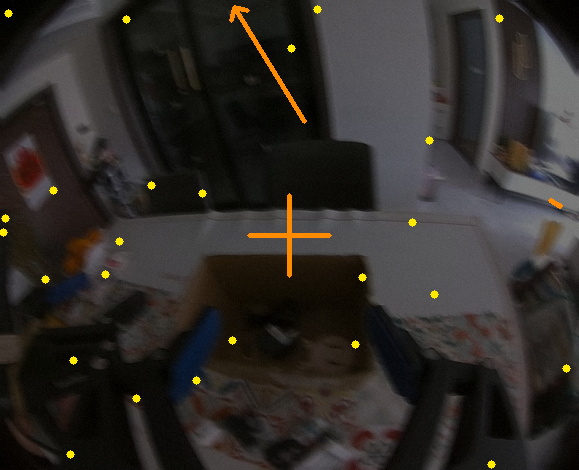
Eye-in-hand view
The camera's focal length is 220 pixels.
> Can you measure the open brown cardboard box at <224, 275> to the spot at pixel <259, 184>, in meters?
Between the open brown cardboard box at <224, 275> and the spot at pixel <259, 184>, the distance is 1.5 m.
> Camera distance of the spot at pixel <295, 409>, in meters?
The spot at pixel <295, 409> is at a depth of 0.3 m.
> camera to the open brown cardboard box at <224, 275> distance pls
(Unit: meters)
Seen from the camera, the open brown cardboard box at <224, 275> lies at a depth of 0.3 m.
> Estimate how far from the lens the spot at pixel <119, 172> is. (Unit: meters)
From where the picture was taken, the spot at pixel <119, 172> is about 1.5 m away.
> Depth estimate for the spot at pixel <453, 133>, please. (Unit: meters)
The spot at pixel <453, 133> is at a depth of 2.4 m.
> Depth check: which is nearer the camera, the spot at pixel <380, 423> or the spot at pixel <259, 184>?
When the spot at pixel <380, 423> and the spot at pixel <259, 184> are compared by distance to the camera, the closer is the spot at pixel <380, 423>.
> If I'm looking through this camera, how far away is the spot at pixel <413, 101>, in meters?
The z-distance from the camera to the spot at pixel <413, 101> is 0.9 m.
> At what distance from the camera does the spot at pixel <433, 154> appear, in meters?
The spot at pixel <433, 154> has a depth from the camera of 2.3 m.
